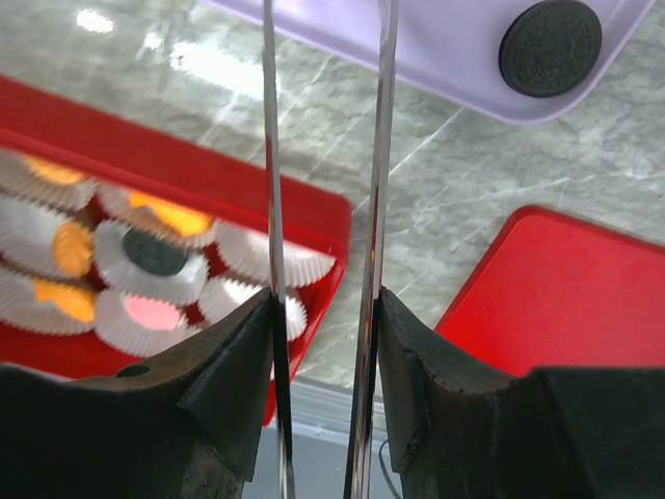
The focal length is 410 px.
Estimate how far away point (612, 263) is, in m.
0.291
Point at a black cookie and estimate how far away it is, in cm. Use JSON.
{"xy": [551, 46], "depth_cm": 19.9}
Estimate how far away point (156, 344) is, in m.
0.352
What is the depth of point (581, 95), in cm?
21.3
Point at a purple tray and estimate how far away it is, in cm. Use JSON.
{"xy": [449, 42], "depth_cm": 21.4}
